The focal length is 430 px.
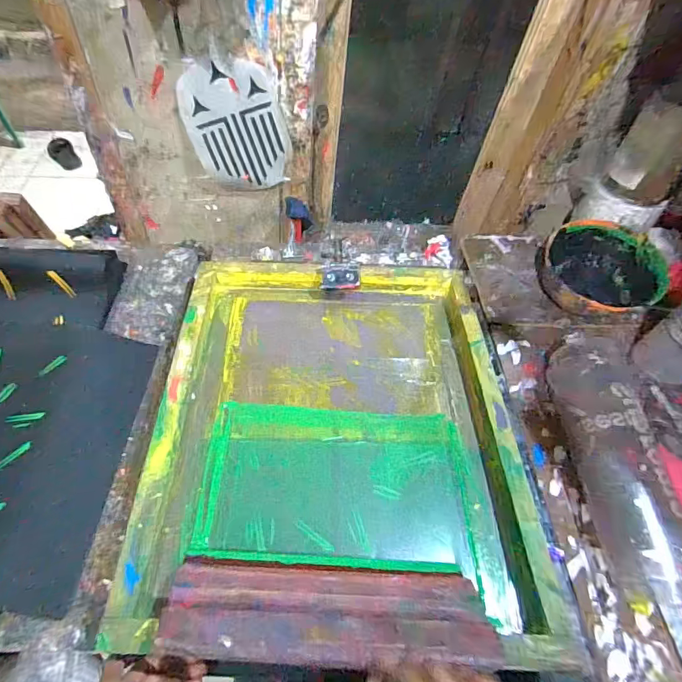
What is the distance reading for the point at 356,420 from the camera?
23.95 inches

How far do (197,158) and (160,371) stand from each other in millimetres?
390

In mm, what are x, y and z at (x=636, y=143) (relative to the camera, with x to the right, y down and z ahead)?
(450, -307, 725)

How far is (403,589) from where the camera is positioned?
1.467 feet

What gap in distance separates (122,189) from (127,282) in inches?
7.81

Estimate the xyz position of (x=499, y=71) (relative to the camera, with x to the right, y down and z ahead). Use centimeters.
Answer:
(28.7, -50.2, 83.7)

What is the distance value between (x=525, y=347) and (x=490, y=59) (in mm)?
544

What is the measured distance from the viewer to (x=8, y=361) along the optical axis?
1.929 feet

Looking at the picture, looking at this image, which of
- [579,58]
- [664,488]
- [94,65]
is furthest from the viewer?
[579,58]

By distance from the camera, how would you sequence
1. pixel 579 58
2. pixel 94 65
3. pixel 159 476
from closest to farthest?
pixel 159 476
pixel 94 65
pixel 579 58

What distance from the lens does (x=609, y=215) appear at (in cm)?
79.0

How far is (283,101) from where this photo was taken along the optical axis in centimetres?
68.4

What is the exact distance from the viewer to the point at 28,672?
833 mm

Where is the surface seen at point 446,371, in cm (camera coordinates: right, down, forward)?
(15.4, 4.6, 67.7)

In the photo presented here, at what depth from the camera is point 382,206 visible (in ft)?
3.405

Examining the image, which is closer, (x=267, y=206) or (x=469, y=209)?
(x=267, y=206)

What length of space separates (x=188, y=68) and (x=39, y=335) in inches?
18.88

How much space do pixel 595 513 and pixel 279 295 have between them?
53.6cm

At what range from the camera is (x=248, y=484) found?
53.4 cm

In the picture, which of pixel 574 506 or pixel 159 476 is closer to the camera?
pixel 159 476

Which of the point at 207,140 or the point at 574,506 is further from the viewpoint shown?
the point at 207,140

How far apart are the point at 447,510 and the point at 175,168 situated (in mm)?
719

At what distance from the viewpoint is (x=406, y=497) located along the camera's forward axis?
54.6cm
